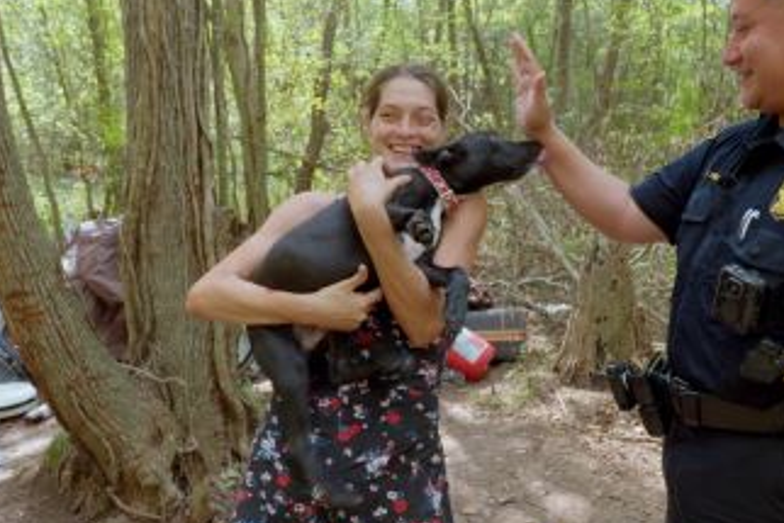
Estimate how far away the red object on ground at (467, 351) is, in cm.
343.6
